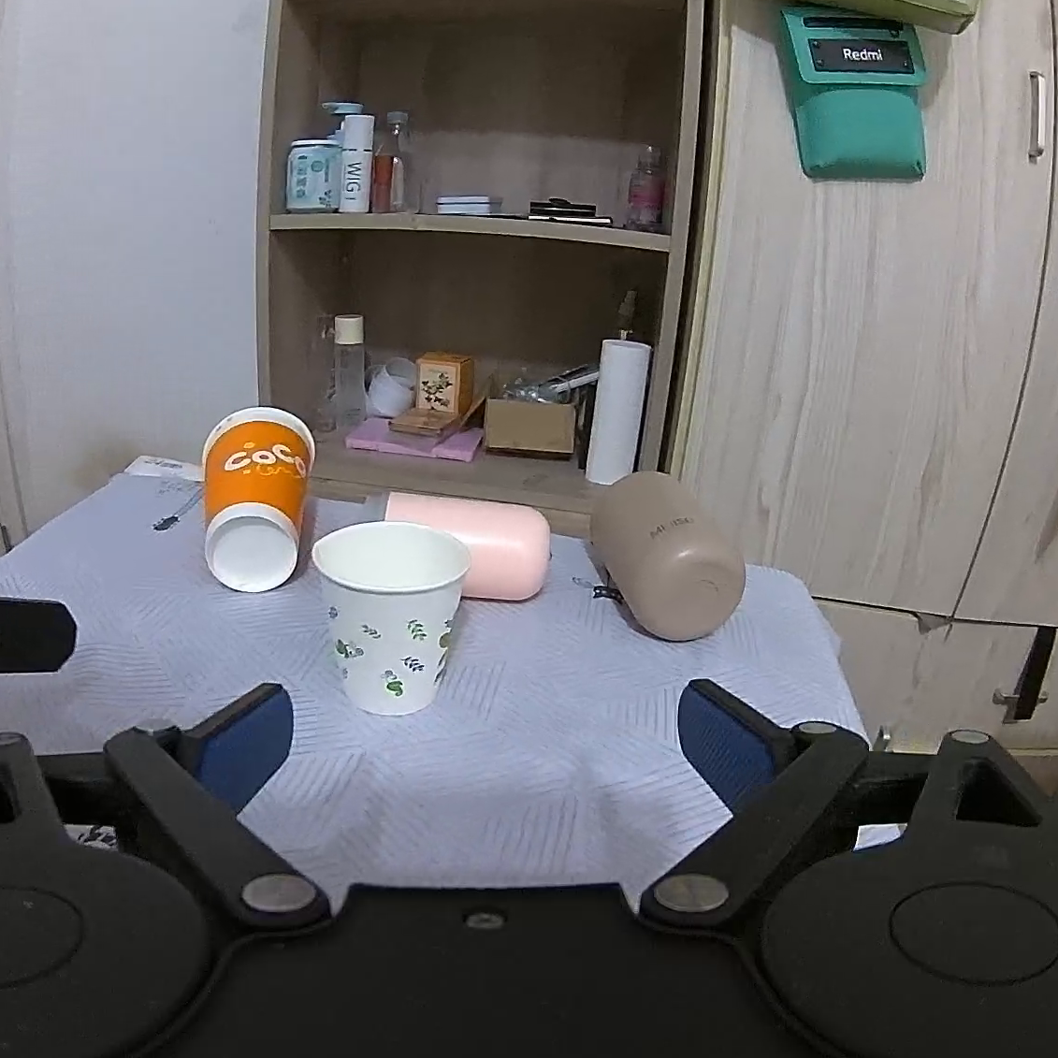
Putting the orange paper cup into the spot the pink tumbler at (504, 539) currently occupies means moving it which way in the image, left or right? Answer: right
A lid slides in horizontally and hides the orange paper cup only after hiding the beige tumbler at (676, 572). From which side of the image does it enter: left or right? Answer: right
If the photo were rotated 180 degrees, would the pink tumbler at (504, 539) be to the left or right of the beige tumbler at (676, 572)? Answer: right
